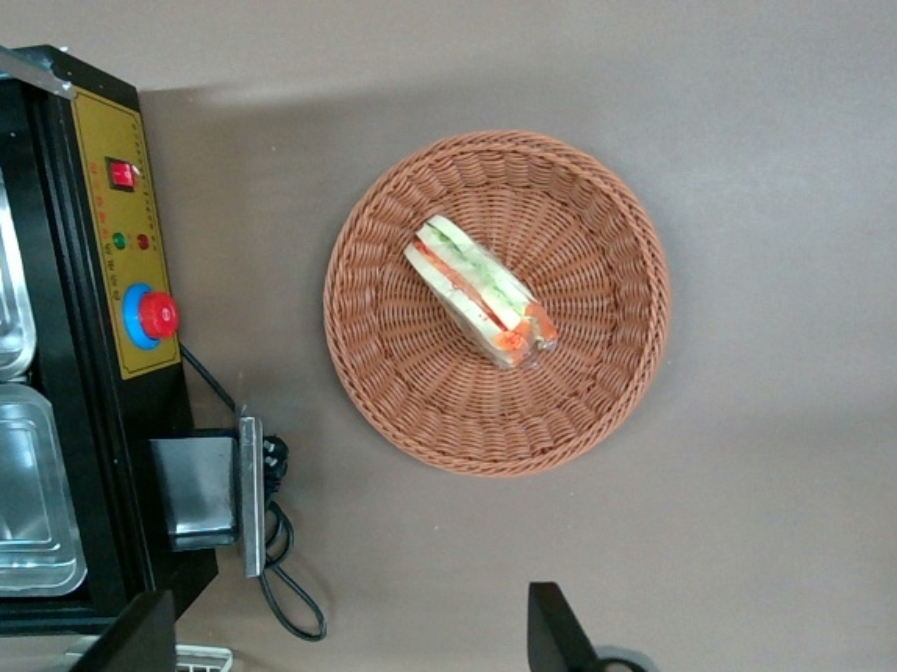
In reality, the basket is 29.3cm wide.
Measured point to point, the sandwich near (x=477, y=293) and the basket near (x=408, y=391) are 14.7cm apart.
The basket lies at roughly 57.7cm from the camera.
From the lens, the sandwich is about 46.6cm away.
